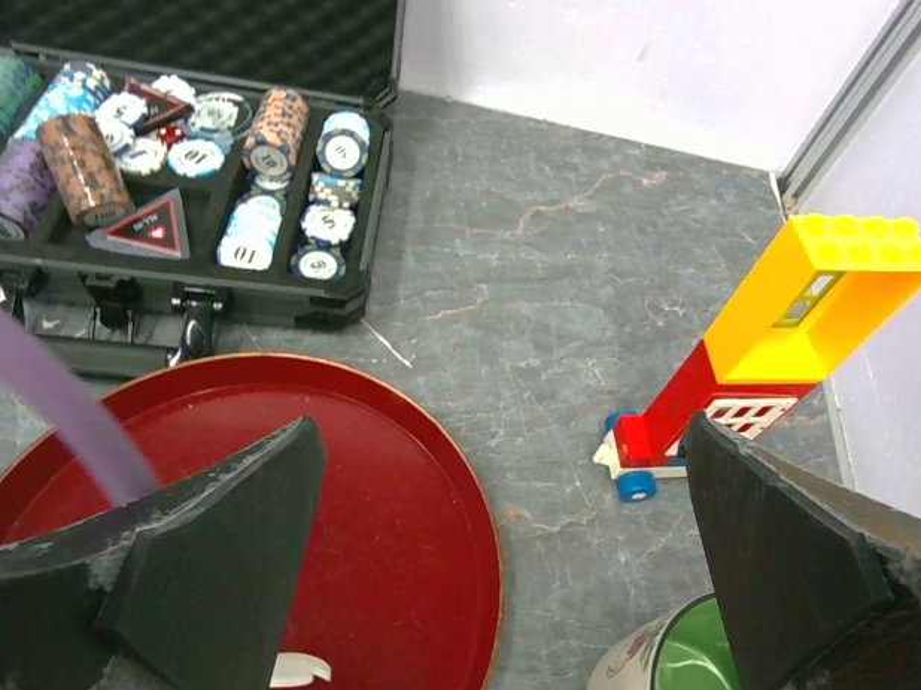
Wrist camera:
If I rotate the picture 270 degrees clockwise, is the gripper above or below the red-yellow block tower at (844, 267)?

Below

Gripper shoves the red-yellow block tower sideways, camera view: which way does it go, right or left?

Right

